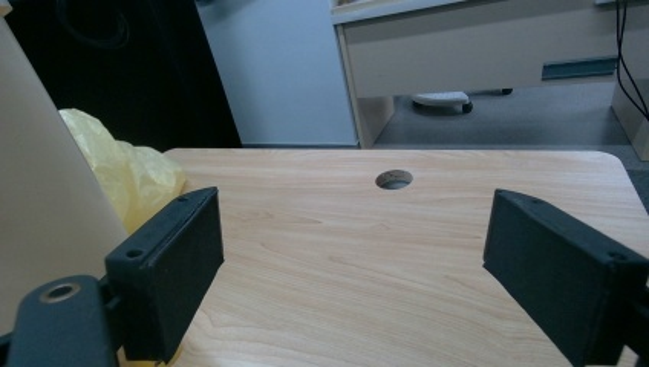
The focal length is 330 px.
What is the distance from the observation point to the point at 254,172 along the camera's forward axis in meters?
0.56

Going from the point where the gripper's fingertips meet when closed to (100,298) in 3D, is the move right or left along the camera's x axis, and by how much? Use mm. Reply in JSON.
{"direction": "left", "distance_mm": 48}

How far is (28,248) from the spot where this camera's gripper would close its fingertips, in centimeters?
18.4

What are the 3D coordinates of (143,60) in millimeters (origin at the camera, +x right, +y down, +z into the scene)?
(-843, -575, 1544)

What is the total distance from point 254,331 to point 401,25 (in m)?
1.37

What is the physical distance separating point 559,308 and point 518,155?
1.369 ft

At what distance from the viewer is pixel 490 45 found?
1.26 m

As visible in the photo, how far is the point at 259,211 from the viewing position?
0.46 metres

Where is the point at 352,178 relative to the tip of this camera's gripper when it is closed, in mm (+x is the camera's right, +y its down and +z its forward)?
(33, -14, 364)

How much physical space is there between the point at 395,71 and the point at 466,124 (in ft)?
1.94

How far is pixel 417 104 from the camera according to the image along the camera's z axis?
7.192ft

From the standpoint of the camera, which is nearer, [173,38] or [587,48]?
[587,48]

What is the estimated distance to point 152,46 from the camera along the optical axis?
148.8 centimetres

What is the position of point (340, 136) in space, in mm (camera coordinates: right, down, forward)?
(91, -249, 1785)

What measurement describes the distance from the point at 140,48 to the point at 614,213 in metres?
1.76

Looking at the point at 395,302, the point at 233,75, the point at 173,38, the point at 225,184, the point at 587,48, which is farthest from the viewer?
the point at 233,75

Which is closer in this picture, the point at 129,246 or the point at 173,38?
the point at 129,246

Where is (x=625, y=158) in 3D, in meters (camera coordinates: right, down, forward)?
(1.180, -0.098, 1.292)

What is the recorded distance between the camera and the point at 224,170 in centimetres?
59.5

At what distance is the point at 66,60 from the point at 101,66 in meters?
0.13

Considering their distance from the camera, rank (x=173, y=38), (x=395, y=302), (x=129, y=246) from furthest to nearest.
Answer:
(x=173, y=38) > (x=395, y=302) > (x=129, y=246)

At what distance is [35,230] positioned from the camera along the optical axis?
180 millimetres

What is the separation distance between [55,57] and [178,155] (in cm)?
97.8

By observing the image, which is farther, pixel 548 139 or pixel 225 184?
pixel 548 139

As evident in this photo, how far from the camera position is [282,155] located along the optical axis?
598 millimetres

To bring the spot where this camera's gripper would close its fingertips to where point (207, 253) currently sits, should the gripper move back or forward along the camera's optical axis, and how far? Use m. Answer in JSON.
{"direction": "back", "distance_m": 0.024}

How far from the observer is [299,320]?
0.959ft
